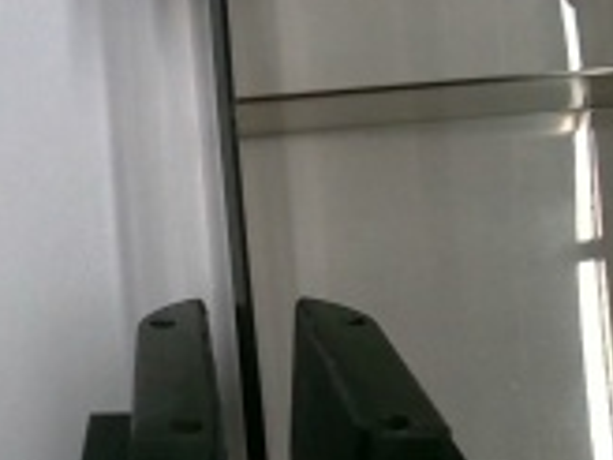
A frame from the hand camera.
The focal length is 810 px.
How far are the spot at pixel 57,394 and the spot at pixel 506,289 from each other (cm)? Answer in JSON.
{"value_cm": 7.0}

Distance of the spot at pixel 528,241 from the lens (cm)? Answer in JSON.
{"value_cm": 13.0}

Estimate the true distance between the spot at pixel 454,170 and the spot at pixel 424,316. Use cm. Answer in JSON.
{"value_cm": 2.3}

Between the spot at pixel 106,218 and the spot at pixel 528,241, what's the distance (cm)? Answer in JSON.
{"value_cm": 6.4}

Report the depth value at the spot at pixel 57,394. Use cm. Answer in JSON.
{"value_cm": 11.6}

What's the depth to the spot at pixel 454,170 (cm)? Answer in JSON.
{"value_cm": 13.0}

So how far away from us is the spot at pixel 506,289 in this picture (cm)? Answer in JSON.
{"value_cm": 12.9}

